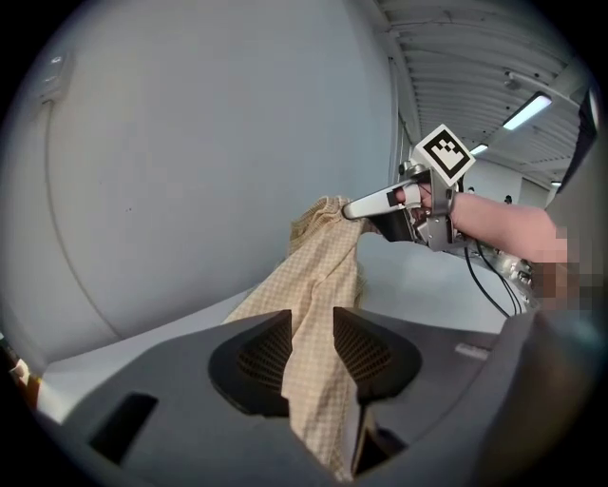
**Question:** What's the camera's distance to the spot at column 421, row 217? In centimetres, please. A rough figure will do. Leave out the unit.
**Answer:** 17

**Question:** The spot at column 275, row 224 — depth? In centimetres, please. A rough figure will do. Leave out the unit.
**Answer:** 40

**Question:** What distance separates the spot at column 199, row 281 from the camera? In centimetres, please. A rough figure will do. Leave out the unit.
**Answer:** 27

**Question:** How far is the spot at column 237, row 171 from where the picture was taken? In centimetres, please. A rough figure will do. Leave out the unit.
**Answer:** 28

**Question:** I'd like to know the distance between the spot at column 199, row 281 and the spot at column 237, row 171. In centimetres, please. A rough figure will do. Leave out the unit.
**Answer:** 26

